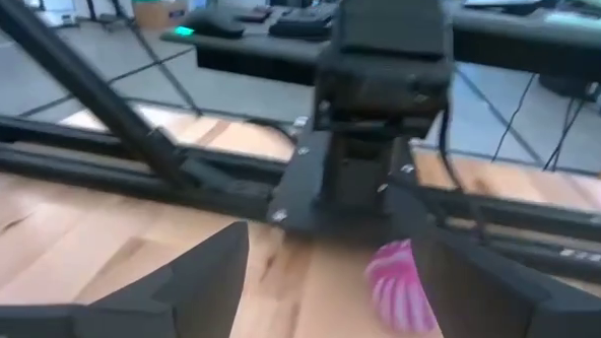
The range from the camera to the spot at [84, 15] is 3.820 metres.
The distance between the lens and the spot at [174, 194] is 0.279 metres.
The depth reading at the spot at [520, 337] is 0.061 metres.
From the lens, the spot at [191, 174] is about 0.271 metres away.
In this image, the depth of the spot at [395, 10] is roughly 0.194 metres.
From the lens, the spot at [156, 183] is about 0.282 metres away.
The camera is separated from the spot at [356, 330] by 0.197 metres.
